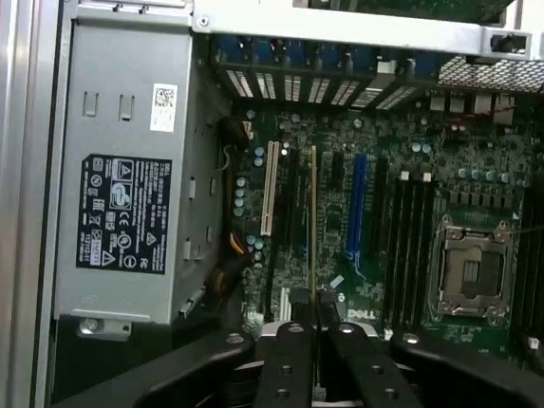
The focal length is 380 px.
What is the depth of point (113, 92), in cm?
20.6
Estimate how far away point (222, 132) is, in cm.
30.6
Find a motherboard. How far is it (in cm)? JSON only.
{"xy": [420, 186], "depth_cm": 35.2}
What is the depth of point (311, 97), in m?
0.32
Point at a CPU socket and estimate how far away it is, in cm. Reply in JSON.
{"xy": [470, 284], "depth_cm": 35.4}
